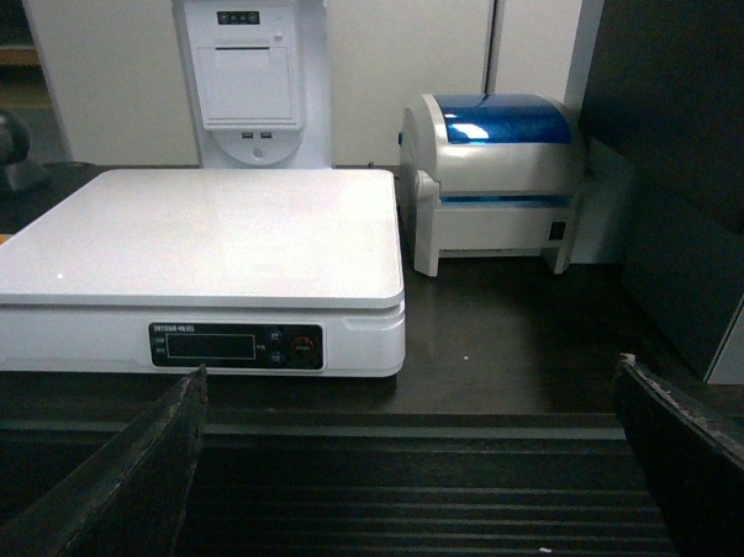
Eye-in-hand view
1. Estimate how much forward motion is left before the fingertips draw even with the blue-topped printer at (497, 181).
40.4 cm
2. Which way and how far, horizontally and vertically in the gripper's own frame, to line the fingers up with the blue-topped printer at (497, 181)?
12.6 cm to the right / 10.2 cm down
